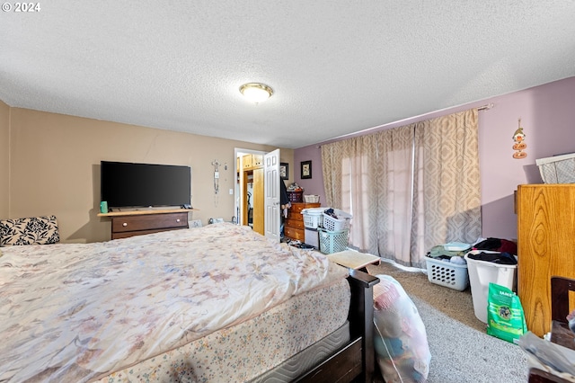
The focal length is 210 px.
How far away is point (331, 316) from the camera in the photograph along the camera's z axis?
1.16 m

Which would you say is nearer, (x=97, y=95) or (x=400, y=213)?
(x=97, y=95)

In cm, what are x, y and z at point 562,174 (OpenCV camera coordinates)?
(266, -16, 204)

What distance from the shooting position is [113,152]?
3328 millimetres

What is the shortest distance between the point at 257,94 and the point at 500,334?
3.07m

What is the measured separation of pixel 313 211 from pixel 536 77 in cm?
326

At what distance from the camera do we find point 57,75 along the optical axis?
1.98 metres

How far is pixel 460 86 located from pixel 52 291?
362 centimetres

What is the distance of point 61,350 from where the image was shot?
65 cm

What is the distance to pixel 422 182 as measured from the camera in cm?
315

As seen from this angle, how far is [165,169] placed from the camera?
3635mm

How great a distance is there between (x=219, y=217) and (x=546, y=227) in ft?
14.3

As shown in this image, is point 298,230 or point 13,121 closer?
point 13,121

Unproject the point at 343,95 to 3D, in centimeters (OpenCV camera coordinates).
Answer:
(65, -111, 245)

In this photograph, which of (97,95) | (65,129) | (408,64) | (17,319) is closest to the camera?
(17,319)

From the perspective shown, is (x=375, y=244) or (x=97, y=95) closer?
(x=97, y=95)

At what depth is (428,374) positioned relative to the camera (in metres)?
1.37

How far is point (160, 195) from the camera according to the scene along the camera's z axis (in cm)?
357

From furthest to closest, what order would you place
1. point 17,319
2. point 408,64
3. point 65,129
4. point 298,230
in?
1. point 298,230
2. point 65,129
3. point 408,64
4. point 17,319

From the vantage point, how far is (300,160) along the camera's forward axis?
17.6ft

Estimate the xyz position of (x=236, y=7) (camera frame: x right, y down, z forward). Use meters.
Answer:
(-0.30, -1.10, 1.26)

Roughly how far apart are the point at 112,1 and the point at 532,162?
12.9 ft

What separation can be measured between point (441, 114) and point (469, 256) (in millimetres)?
1986
